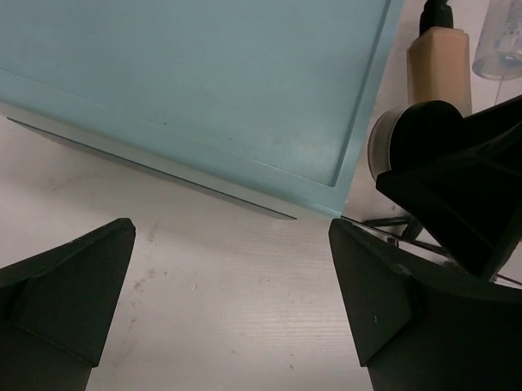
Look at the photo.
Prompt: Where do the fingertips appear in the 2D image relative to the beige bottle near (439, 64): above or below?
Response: below

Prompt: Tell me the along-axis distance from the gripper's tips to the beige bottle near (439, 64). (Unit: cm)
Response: ~14.7 centimetres

